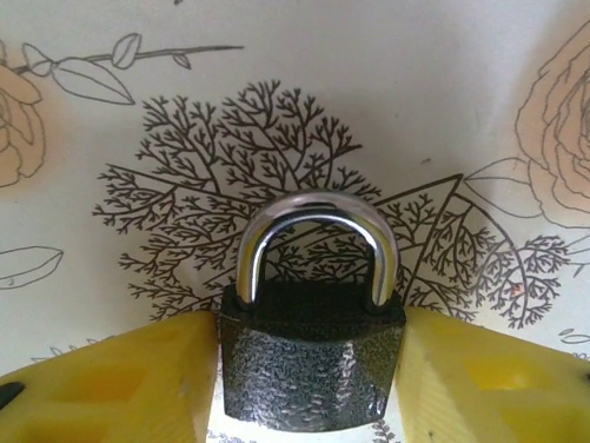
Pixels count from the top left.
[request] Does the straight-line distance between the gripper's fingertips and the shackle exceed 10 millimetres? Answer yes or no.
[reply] yes
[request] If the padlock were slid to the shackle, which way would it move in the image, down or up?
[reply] up
